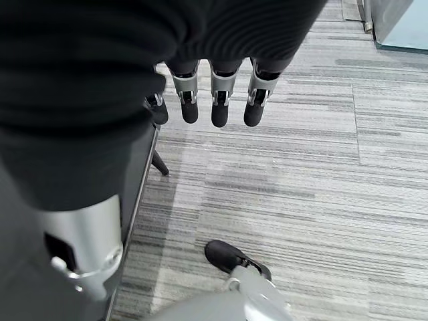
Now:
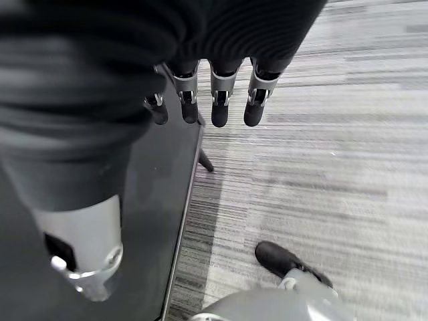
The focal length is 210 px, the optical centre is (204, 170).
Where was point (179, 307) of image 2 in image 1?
[126, 314]
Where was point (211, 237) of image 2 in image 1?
[163, 239]
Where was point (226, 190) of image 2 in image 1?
[179, 193]
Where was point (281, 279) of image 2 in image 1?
[227, 275]
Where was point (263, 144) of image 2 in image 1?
[216, 150]
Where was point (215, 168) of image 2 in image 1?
[170, 171]
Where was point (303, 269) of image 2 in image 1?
[247, 263]
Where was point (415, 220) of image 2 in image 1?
[336, 218]
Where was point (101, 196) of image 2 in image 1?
on the gripper
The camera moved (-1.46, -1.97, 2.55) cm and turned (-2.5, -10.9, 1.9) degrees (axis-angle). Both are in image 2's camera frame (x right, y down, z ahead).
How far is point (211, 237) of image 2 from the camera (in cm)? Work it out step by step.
In image 1: (163, 239)
Lens distortion: small
Without the rotation = (163, 239) rotated by (2.5, 10.9, -1.9) degrees = (206, 228)
Disparity in y = 228 - 237 = -9 px, too small to triangulate
Estimated depth ≈ 61.7 cm
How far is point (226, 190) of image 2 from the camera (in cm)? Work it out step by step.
In image 1: (179, 193)
Lens distortion: small
Without the rotation = (179, 193) rotated by (2.5, 10.9, -1.9) degrees = (220, 184)
Disparity in x = 220 - 226 = -6 px, too small to triangulate
Estimated depth ≈ 64.3 cm
